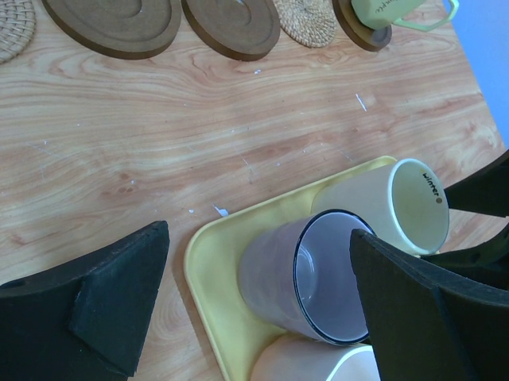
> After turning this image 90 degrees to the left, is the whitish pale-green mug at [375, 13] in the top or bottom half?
Top
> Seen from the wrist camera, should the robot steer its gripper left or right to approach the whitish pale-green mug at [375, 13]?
Right
